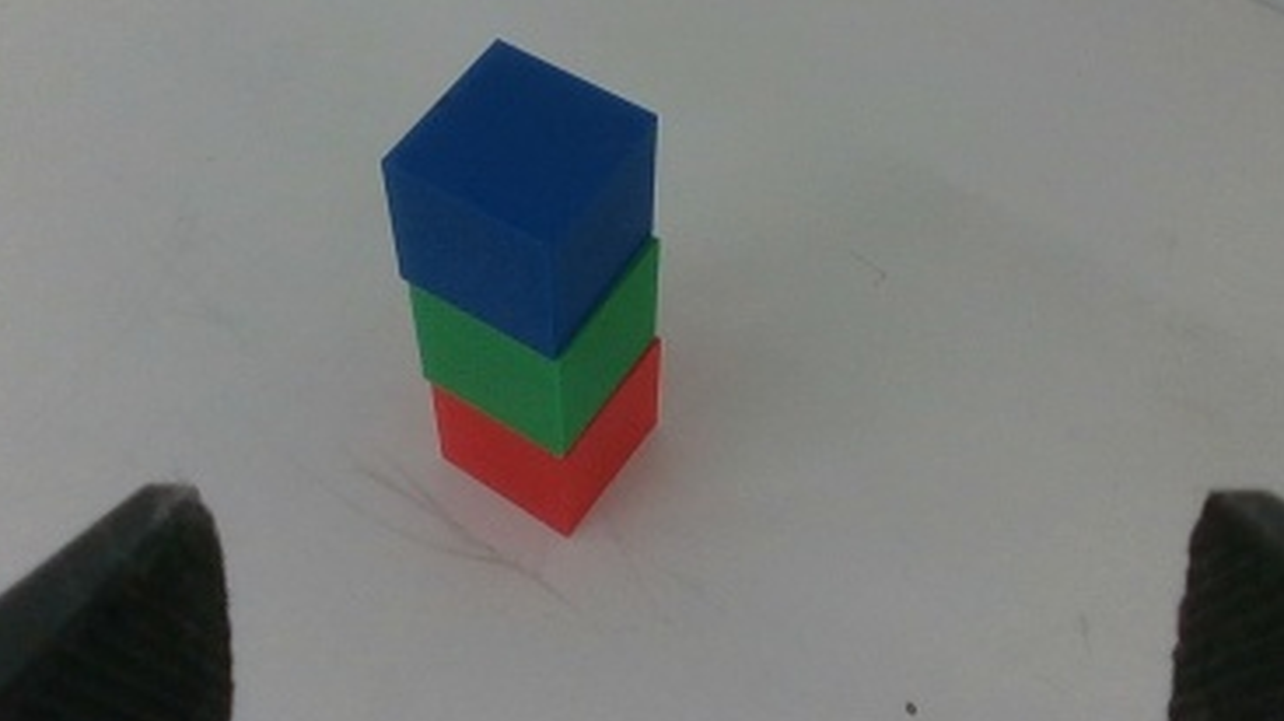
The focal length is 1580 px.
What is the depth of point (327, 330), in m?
0.530
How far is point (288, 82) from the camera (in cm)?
60.0
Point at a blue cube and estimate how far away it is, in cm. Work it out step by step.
Position in the image: (523, 169)
Endpoints: (458, 305), (580, 80)
Apparent size = sqrt((580 - 458)^2 + (305 - 80)^2) = 256 px
Real size: about 6.8 cm
Distance = focal length * real size / apparent size = 1580 * 6.8 / 256 = 42.0 cm
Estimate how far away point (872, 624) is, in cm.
47.0
